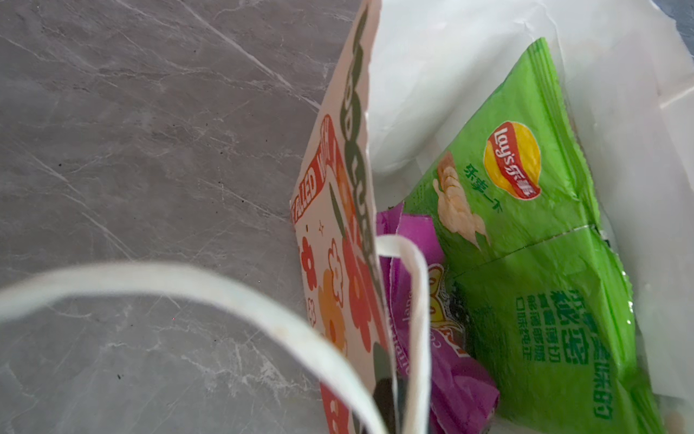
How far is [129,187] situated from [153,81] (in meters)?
0.108

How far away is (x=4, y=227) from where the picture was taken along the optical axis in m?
0.350

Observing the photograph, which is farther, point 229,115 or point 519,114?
point 229,115

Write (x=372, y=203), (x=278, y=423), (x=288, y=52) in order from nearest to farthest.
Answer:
(x=372, y=203), (x=278, y=423), (x=288, y=52)

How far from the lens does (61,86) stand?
387 mm

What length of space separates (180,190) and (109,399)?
0.164m

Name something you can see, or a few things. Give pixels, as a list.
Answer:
- green packet [525,233]

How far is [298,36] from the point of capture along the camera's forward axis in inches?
16.46

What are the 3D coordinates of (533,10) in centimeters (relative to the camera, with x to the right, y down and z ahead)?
(9.3, -9.6, 16.4)

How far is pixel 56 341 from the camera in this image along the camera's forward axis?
32.8 centimetres

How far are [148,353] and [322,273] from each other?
213 millimetres

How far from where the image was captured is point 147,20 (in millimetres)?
412

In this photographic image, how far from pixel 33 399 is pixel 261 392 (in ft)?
0.537

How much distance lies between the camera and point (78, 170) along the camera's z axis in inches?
14.39

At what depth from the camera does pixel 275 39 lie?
41.5 cm

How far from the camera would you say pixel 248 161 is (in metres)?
0.375

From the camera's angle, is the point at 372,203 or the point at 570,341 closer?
the point at 372,203

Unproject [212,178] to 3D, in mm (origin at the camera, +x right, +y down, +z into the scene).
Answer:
(-126, -36, 369)
